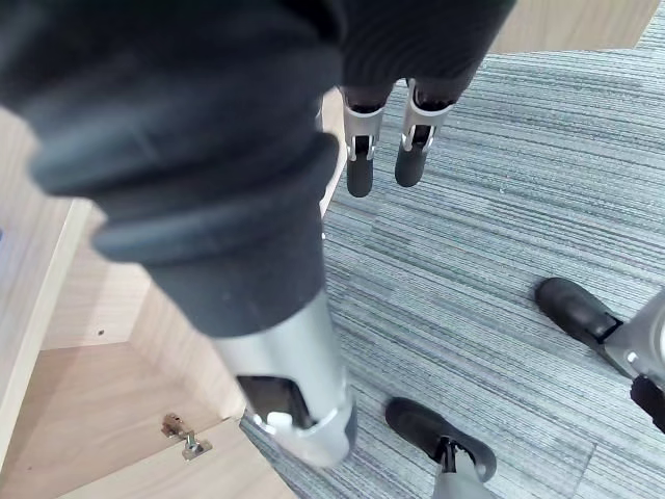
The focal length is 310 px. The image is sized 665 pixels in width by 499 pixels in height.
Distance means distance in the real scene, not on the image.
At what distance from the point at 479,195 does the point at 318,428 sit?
0.597m

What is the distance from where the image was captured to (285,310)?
0.067 metres

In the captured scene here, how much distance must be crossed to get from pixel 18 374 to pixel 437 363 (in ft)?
1.896

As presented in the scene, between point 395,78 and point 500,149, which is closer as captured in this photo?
point 395,78

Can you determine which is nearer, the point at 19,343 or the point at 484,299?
the point at 19,343

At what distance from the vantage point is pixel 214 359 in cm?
68.1

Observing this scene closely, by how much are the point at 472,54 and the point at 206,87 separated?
6.5cm

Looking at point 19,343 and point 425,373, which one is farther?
point 425,373

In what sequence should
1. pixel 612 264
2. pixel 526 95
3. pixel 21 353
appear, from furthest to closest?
pixel 526 95 > pixel 612 264 > pixel 21 353

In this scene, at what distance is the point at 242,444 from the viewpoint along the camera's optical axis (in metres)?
0.626

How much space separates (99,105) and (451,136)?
2.187ft

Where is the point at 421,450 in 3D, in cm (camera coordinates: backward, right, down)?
(-56.1, 17.7, 33.8)

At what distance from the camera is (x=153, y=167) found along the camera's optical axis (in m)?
0.047

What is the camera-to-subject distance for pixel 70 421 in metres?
0.496

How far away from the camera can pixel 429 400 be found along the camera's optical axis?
56.6 centimetres

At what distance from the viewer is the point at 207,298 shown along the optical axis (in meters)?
0.062

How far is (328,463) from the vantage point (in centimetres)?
9.4

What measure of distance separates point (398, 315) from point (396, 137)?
14.29 inches

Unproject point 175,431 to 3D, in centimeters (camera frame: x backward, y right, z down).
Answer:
(-56.9, -26.5, 30.8)

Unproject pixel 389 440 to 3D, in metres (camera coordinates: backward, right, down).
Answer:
(-0.585, 0.124, 0.333)

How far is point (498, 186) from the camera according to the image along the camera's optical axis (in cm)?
56.4

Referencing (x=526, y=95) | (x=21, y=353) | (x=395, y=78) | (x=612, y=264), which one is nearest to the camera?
(x=395, y=78)

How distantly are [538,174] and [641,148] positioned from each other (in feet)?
0.473
